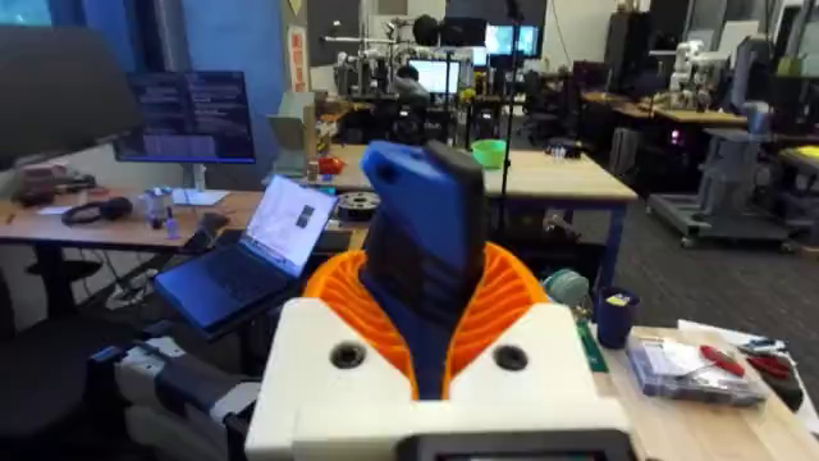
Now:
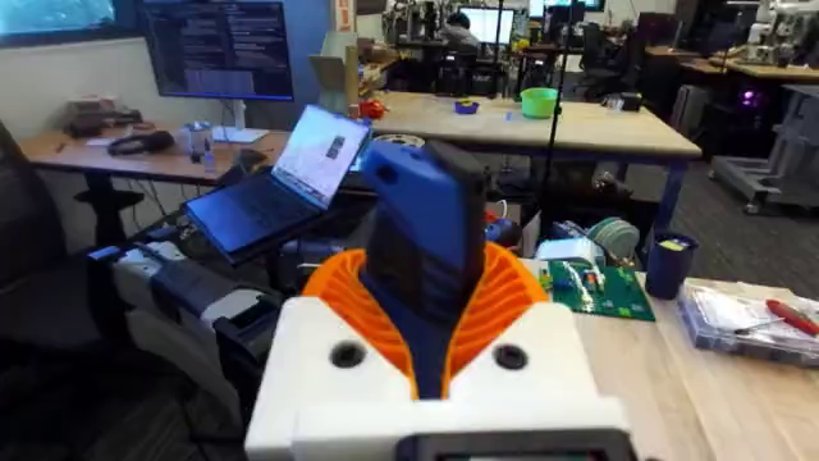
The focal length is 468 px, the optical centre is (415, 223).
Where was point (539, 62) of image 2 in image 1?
[486, 115]
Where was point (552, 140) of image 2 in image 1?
[503, 191]
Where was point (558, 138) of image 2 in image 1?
[509, 188]
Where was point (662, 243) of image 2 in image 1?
[608, 299]
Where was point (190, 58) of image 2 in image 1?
[149, 124]
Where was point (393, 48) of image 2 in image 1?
[345, 99]
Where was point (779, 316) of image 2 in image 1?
[712, 360]
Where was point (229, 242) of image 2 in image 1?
[203, 317]
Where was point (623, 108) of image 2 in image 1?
[566, 155]
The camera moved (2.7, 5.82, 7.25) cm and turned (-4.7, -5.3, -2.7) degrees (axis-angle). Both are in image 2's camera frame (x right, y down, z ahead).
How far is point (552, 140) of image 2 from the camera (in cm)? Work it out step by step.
Match in image 1: (503, 191)
Lens distortion: small
Without the rotation = (503, 191) rotated by (4.7, 5.3, 2.7) degrees = (552, 156)
Disparity in y = 156 − 140 = 16 px
Pixels from centre = 156 − 223 = -67 px
Depth = (focal length × move down − pixels from centre × move ahead) / disparity = (468 × 5.82 − (-67) × 7.25) / 16 = (2723.76 − (-485.75)) / 16 = 3209.51 / 16 = 200.6 cm
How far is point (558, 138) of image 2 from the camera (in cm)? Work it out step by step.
Match in image 1: (509, 188)
Lens distortion: small
Without the rotation = (509, 188) rotated by (4.7, 5.3, 2.7) degrees = (559, 153)
Disparity in y = 153 − 138 = 15 px
Pixels from centre = 153 − 223 = -70 px
Depth = (focal length × move down − pixels from centre × move ahead) / disparity = (468 × 5.82 − (-70) × 7.25) / 15 = (2723.76 − (-507.5)) / 15 = 3231.26 / 15 = 215.4 cm
